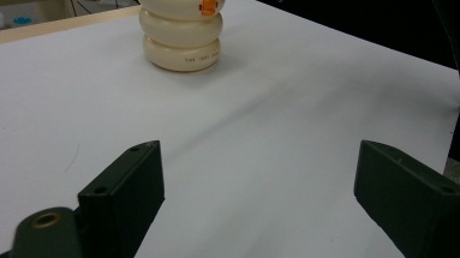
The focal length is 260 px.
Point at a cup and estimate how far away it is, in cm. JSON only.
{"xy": [183, 29], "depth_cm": 29.2}
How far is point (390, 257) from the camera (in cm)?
19.0
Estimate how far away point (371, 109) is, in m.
0.329
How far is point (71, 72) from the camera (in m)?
0.308
